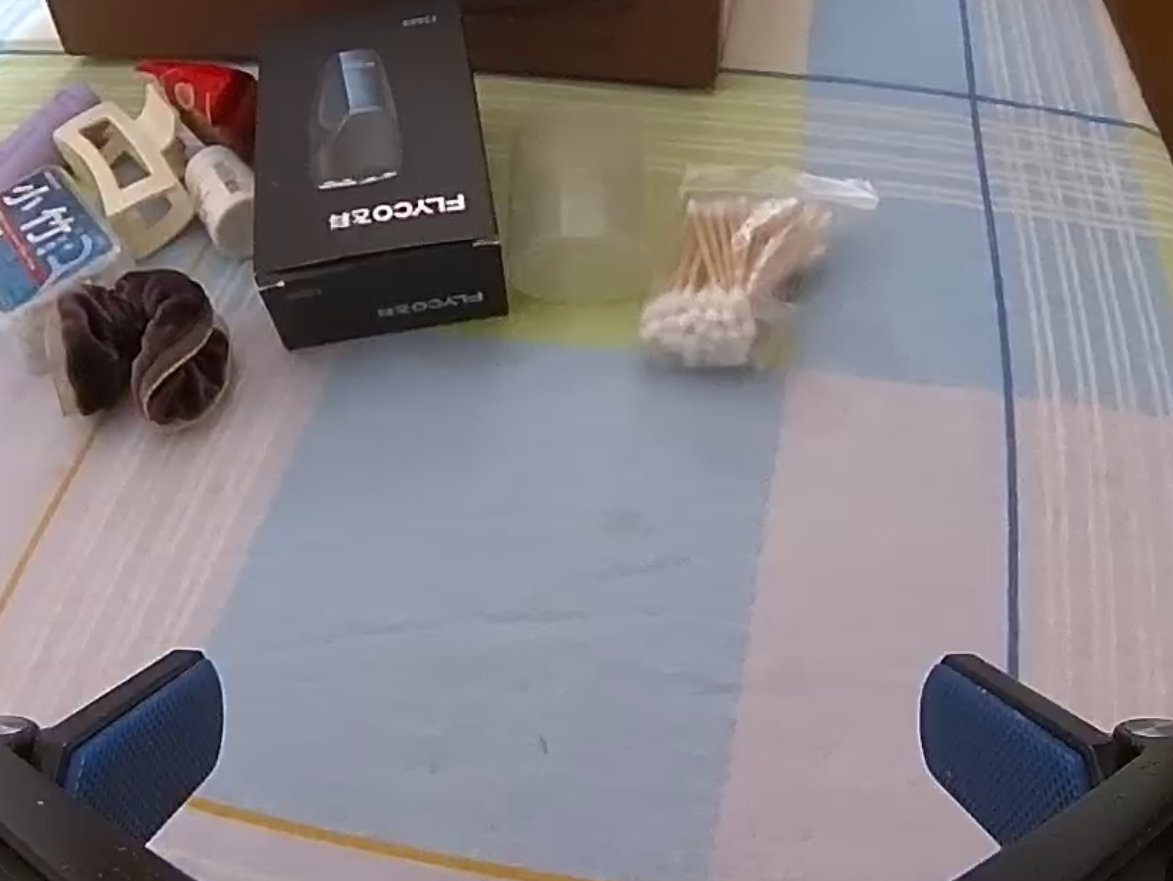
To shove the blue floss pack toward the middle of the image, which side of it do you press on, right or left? left
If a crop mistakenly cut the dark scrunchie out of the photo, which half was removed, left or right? left
